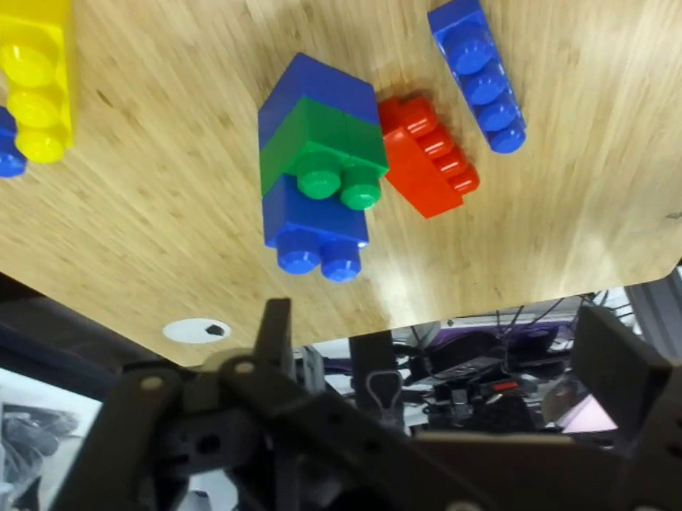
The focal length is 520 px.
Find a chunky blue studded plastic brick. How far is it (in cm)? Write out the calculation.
Location: (315, 231)
Edge pixels: (263, 211), (359, 256)
Span in the image = √((359 - 263)² + (256 - 211)²) = 106 px
Real span ≈ 7.0 cm
Distance from the camera = focal length · real span / span in the image = 520 · 7.0 / 106 = 34.3 cm
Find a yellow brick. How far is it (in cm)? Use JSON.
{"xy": [34, 25], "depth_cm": 26.8}
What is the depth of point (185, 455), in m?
0.11
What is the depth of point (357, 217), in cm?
34.9
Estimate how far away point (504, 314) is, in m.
0.87
